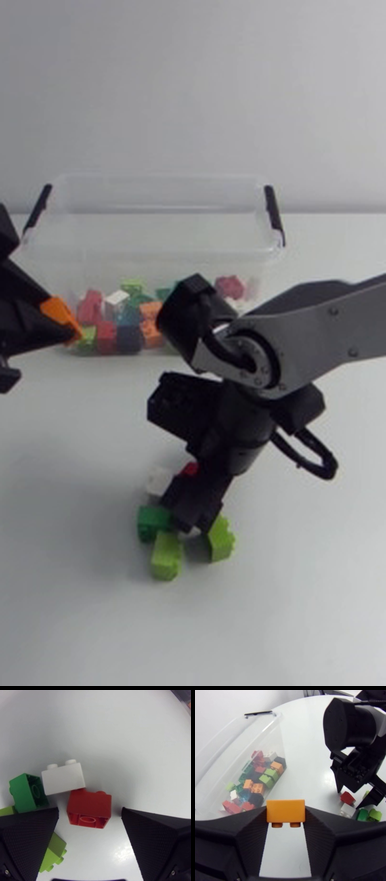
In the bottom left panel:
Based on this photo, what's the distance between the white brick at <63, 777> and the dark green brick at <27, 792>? That's roughly 3.3 cm.
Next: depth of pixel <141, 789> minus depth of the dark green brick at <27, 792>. Roughly 3.5 cm.
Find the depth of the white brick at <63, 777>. Estimated at 8.7 cm.
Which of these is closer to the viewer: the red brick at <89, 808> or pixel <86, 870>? The red brick at <89, 808>.
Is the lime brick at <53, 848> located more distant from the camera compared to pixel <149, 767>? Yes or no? no
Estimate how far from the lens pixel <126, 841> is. Pixel <126, 841> sits about 11.8 cm away.
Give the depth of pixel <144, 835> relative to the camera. The camera is 6.9 cm from pixel <144, 835>.
